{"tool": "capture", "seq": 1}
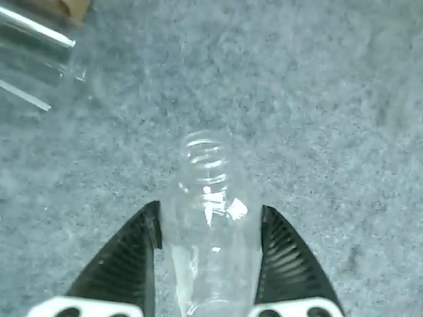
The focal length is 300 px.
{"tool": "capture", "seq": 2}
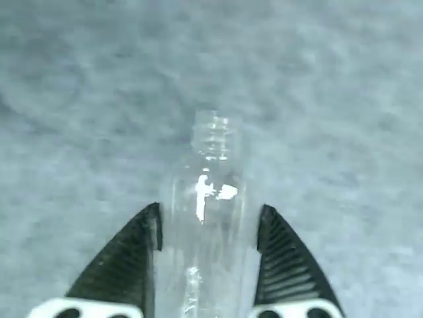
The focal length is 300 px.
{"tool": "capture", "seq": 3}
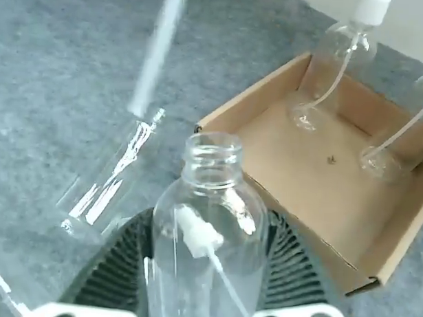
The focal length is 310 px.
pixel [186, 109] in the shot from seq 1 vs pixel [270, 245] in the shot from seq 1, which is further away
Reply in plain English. Ranking pixel [186, 109] in the shot from seq 1 and pixel [270, 245] in the shot from seq 1 by depth, the farther comes out as pixel [186, 109] in the shot from seq 1.
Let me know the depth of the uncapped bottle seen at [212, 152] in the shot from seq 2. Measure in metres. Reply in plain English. From the look of it, the uncapped bottle seen at [212, 152] in the shot from seq 2 is 0.122 metres from the camera.
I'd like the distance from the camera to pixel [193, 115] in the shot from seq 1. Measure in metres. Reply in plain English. Pixel [193, 115] in the shot from seq 1 has a depth from the camera of 0.195 metres.
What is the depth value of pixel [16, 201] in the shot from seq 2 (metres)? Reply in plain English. Relative to the camera, pixel [16, 201] in the shot from seq 2 sits at a depth of 0.135 metres.
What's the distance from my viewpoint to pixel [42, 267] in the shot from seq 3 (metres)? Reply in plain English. From the look of it, pixel [42, 267] in the shot from seq 3 is 0.194 metres from the camera.
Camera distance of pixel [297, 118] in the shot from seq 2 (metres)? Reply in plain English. Looking through the camera, pixel [297, 118] in the shot from seq 2 is about 0.121 metres away.
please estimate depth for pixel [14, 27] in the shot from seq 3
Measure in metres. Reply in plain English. From the look of it, pixel [14, 27] in the shot from seq 3 is 0.325 metres from the camera.
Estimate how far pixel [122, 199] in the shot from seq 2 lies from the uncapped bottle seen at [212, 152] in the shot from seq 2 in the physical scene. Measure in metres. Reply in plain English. The Euclidean distance from the uncapped bottle seen at [212, 152] in the shot from seq 2 to pixel [122, 199] in the shot from seq 2 measures 0.047 metres.
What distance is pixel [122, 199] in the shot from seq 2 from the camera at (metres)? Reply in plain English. Along the camera's viewing axis, pixel [122, 199] in the shot from seq 2 is 0.134 metres out.
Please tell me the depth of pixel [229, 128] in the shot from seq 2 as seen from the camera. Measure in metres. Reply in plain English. Pixel [229, 128] in the shot from seq 2 appears at a camera distance of 0.122 metres.
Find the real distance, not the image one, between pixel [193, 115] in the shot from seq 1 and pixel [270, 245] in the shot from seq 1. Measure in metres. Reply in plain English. Straight-line distance, pixel [193, 115] in the shot from seq 1 to pixel [270, 245] in the shot from seq 1: 0.115 metres.
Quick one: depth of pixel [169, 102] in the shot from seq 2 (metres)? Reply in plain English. From the look of it, pixel [169, 102] in the shot from seq 2 is 0.119 metres from the camera.
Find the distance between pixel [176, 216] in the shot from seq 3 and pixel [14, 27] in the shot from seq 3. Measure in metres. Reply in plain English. A string stretched from pixel [176, 216] in the shot from seq 3 to pixel [14, 27] in the shot from seq 3 would measure 0.325 metres.
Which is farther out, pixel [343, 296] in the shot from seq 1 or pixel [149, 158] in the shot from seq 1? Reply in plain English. Ranking pixel [343, 296] in the shot from seq 1 and pixel [149, 158] in the shot from seq 1 by depth, the farther comes out as pixel [343, 296] in the shot from seq 1.
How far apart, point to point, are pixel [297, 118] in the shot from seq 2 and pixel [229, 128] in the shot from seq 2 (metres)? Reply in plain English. The direct distance between pixel [297, 118] in the shot from seq 2 and pixel [229, 128] in the shot from seq 2 works out to 0.028 metres.
